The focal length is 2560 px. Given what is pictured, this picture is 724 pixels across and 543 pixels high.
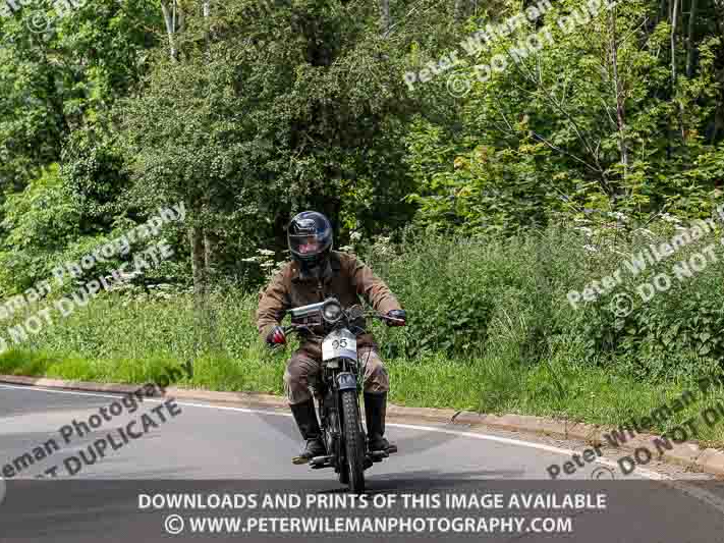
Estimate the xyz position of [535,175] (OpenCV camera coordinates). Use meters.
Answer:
(3.91, -2.16, 57.70)

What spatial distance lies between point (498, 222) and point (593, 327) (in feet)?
76.9

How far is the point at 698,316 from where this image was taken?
90.3 ft

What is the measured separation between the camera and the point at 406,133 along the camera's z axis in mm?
59402

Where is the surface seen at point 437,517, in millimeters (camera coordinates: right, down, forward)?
(482, 1569, 16342)

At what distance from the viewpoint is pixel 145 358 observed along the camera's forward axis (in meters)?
47.6

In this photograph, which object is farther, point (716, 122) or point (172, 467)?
point (716, 122)

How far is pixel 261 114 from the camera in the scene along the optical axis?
54.4 m

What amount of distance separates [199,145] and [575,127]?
8.70 m

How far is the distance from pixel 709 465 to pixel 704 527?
180 inches

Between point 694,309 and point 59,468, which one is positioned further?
point 694,309

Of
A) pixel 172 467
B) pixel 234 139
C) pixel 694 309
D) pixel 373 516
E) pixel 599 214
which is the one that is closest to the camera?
pixel 373 516

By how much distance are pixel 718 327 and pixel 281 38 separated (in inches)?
1131

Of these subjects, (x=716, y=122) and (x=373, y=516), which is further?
(x=716, y=122)

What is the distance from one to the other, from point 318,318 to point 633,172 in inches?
1430

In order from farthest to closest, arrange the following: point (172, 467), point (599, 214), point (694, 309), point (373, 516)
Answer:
point (599, 214) → point (694, 309) → point (172, 467) → point (373, 516)

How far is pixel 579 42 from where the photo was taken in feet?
176

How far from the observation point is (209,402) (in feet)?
120

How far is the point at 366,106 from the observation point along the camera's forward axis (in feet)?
181

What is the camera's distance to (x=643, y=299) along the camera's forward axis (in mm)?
29658

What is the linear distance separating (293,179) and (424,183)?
4.80m

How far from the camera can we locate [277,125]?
55039 millimetres

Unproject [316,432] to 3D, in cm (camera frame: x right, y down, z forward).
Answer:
(-34, 118, 1874)
